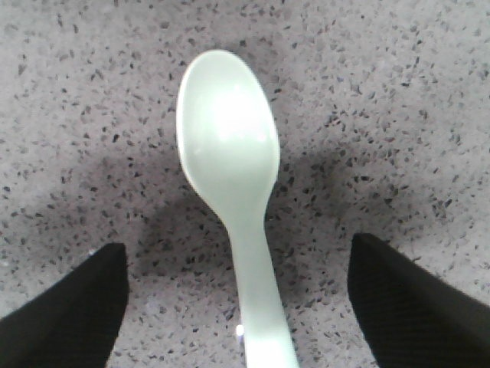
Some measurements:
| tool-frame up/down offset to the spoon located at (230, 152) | up 2.9 cm |
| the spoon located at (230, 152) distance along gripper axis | 2.2 cm |
